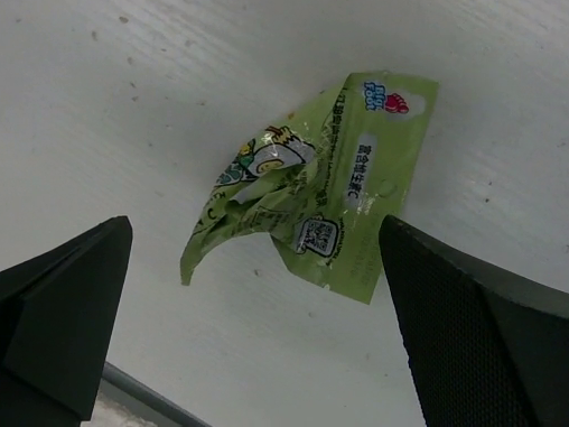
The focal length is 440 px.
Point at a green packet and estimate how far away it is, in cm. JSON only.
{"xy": [316, 183], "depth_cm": 15.7}
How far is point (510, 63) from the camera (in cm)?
14.5
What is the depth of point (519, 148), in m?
0.15
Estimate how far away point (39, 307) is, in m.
0.09
